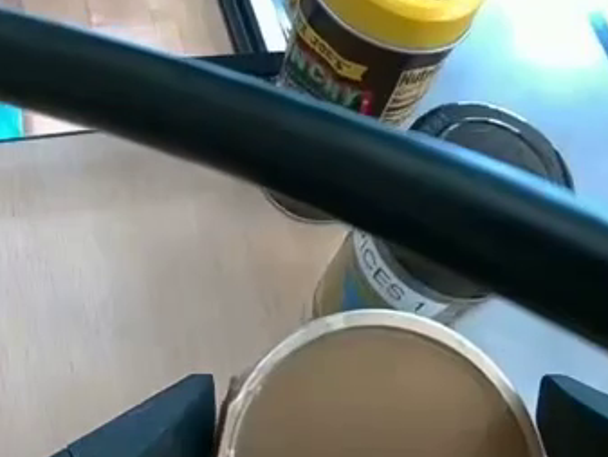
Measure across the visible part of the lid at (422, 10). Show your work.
Real size ≈ 3.7 cm
Endpoints: (332, 10), (475, 10)
Apparent size = 475 - 332 = 143 px
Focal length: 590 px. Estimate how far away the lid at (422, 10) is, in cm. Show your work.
Distance = focal length · real size / apparent size = 590 · 3.7 / 143 = 15.3 cm
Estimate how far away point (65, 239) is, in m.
0.211
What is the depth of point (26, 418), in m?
0.187
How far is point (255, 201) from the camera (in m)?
0.235
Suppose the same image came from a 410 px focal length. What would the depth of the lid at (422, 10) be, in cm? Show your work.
Distance = focal length · real size / apparent size = 410 · 3.7 / 143 = 10.6 cm
